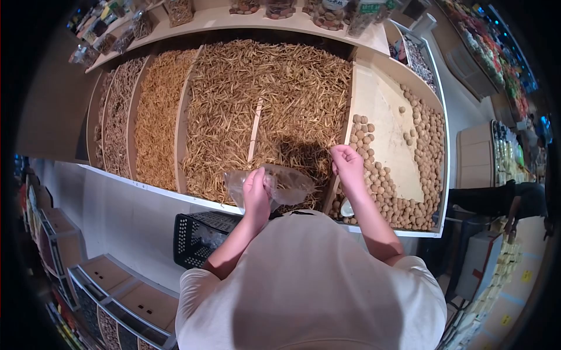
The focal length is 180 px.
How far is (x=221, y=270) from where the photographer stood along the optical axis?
0.373 m

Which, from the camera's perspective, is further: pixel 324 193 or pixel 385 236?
pixel 324 193

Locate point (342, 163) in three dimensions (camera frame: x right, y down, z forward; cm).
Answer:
(13.5, -4.8, 41.9)

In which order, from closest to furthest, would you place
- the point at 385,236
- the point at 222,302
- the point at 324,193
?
the point at 222,302, the point at 385,236, the point at 324,193

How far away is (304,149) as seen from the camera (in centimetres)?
58.8

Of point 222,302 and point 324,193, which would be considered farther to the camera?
point 324,193

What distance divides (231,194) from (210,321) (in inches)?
19.05

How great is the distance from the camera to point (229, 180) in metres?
0.598

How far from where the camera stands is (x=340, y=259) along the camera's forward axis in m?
0.287

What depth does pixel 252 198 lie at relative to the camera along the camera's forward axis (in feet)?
1.315

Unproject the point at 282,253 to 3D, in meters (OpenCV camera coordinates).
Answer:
(-0.008, 0.132, 0.317)

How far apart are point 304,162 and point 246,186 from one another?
0.258 meters

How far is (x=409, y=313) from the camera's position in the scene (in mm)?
152

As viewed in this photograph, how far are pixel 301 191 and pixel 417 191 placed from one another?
0.639 m

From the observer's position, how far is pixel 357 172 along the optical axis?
411 mm

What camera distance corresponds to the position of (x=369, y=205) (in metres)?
0.408

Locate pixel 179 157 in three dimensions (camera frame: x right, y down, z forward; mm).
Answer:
(-413, -97, 595)

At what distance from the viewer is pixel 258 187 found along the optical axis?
39.8 cm

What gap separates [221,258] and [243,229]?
9.9 cm

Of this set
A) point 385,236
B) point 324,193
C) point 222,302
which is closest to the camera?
point 222,302

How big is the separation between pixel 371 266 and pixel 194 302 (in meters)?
0.310

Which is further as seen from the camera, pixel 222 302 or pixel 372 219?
pixel 372 219

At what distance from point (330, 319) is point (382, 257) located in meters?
0.337
